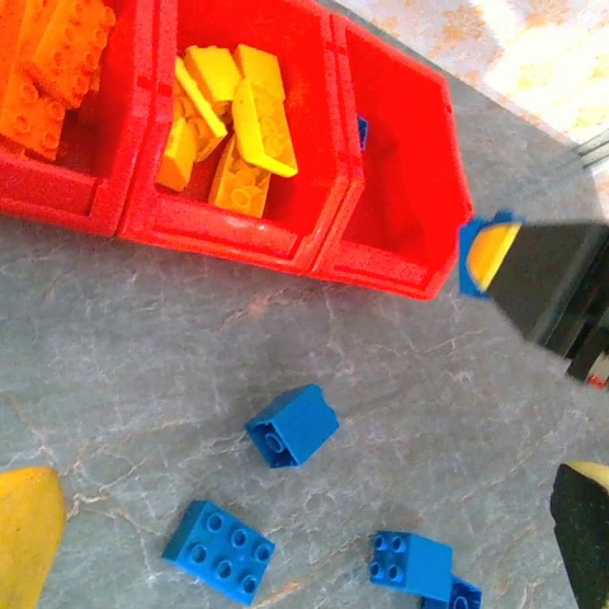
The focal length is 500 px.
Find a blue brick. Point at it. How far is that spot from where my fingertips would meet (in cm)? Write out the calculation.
Where the fingertips would meet: pixel (304, 490), depth ≈ 9.4 cm
Blue brick: pixel (212, 546), depth ≈ 24.7 cm
Ahead = object depth - fingertip depth = 24.7 - 9.4 = 15.3 cm
Right of the fingertips ≈ -4.4 cm
Down from the fingertips ≈ 8.5 cm
Distance = √(ahead² + right² + down²) = √(15.3² + (-4.4)² + 8.5²) = 18.0 cm
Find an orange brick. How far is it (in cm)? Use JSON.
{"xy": [64, 50], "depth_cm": 24.6}
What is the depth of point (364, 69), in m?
0.38
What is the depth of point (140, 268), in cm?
29.2
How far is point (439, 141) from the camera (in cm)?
39.3
